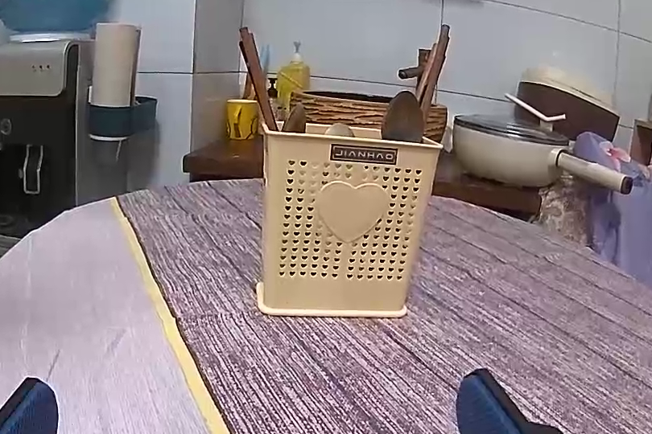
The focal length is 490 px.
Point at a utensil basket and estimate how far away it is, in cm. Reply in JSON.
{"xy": [348, 231], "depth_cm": 39.0}
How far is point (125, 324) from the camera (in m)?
0.381
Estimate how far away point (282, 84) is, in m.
1.338
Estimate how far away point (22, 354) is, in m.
0.326
